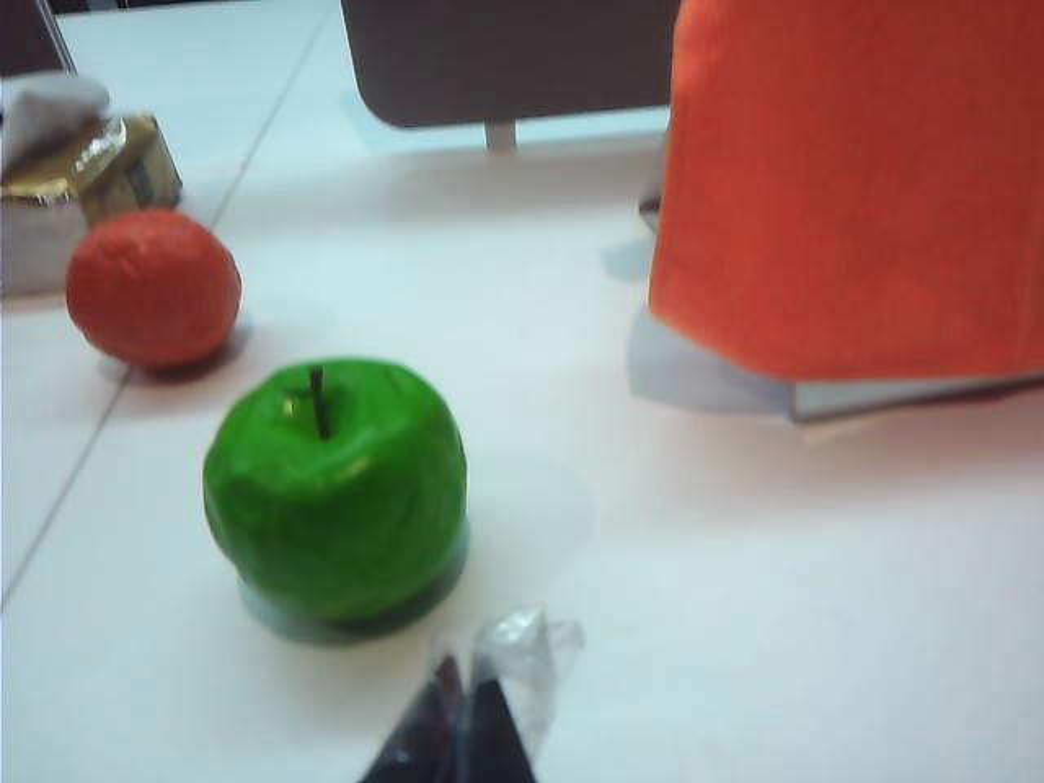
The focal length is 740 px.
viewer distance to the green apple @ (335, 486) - 20.6 centimeters
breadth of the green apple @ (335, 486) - 7.8 centimeters
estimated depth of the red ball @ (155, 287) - 32.8 centimeters
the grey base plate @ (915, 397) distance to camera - 31.2 centimeters
